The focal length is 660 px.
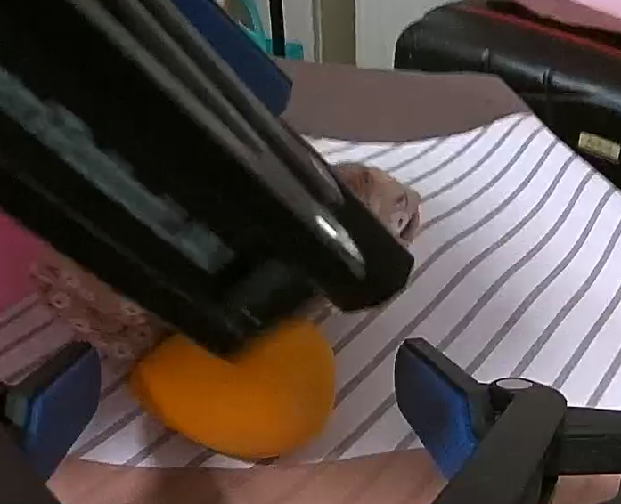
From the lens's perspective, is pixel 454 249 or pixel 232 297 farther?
pixel 454 249

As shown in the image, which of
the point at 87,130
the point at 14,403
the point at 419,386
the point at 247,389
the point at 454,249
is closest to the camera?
the point at 87,130

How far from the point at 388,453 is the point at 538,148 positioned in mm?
178

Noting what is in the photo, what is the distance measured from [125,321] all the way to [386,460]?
0.267 ft

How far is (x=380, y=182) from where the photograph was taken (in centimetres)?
17.6

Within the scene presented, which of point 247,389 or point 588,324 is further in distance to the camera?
point 588,324

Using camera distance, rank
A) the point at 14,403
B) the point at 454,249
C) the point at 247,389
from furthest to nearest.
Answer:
the point at 454,249 → the point at 247,389 → the point at 14,403

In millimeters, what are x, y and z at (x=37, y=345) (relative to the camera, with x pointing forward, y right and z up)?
(206, -89, -32)

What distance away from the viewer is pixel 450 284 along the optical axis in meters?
0.231

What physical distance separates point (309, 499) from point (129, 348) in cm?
6.5

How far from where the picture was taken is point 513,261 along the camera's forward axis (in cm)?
24.0

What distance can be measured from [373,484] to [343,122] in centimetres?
19.5

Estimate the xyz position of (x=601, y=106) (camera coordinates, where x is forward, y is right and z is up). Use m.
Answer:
(0.631, 0.303, 0.144)

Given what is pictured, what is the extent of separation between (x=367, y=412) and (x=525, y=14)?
0.682m

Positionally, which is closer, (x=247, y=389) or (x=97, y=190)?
(x=97, y=190)

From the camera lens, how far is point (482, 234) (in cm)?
25.3

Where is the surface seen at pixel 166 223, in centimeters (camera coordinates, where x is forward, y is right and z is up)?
(7.2, -1.6, 0.3)

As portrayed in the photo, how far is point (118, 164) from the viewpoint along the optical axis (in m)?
0.066

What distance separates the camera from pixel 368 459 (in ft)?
0.593

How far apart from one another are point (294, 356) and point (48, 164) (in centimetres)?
11.0

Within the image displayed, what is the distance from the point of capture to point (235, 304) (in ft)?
0.269

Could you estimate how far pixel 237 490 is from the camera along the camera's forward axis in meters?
0.174

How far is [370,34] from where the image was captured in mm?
1033
